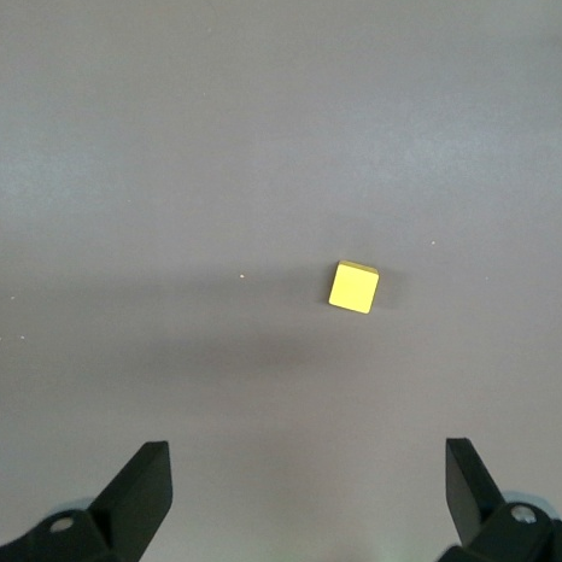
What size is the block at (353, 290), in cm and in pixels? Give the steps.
True size ≈ 5.5 cm
Edges: (348, 309), (360, 265)
Size in pixels = √((360 − 348)² + (309 − 265)²) = 46 px
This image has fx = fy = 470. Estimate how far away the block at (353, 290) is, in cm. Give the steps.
Depth = focal length × true size ÷ size in pixels = 470 × 5.5 ÷ 46 = 56.2 cm
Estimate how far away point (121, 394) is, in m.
0.640
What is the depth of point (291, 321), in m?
0.615
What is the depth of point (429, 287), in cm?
60.3
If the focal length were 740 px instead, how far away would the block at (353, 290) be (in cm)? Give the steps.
Depth = focal length × true size ÷ size in pixels = 740 × 5.5 ÷ 46 = 88.5 cm
